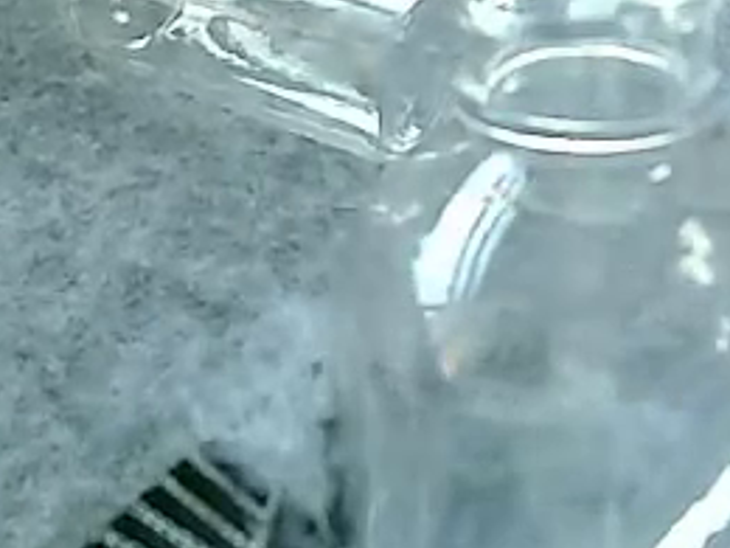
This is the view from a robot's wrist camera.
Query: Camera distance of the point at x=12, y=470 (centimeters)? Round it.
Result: 24 cm
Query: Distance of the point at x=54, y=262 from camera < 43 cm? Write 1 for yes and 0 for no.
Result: 1
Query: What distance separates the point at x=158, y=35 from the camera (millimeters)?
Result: 305 mm
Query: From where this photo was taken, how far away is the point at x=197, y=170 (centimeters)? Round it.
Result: 29 cm
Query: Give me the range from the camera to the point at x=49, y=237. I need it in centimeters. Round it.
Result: 27 cm
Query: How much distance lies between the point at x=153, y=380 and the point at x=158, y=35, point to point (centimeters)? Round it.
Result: 10 cm
